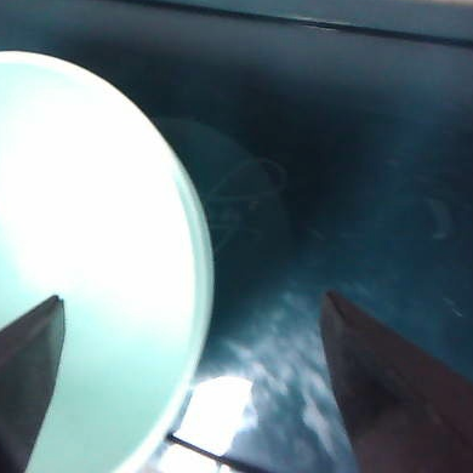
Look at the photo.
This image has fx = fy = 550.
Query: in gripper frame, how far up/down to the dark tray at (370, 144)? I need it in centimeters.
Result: Up by 2.2 centimetres
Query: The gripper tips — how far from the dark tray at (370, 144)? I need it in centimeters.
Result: 8.1 centimetres
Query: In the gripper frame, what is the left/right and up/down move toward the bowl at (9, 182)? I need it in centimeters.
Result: Left by 6.5 centimetres, up by 0.1 centimetres
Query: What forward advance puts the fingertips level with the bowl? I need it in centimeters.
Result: 7.7 centimetres
